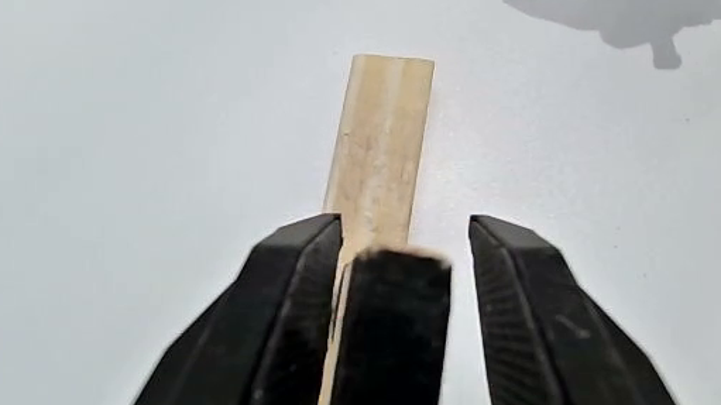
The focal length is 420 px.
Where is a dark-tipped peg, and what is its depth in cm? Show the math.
Pixel: (388, 364)
Opposite edges: (335, 362), (442, 374)
Apparent size = sqrt((442 - 335)^2 + (374 - 362)^2) = 108 px
Actual size: about 2.3 cm
Distance from the camera = focal length * actual size / apparent size = 420 * 2.3 / 108 = 8.9 cm
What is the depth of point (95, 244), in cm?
17.9
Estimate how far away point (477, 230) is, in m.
0.098
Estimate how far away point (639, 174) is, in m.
0.207
